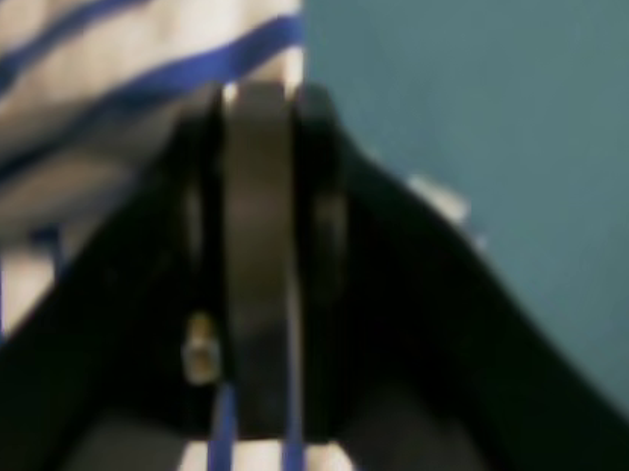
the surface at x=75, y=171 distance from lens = 6.6 in
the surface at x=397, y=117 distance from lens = 7.3 in
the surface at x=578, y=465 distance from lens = 2.4 in
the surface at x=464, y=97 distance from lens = 7.3 in
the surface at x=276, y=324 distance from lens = 3.8 in
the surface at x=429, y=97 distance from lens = 7.3 in
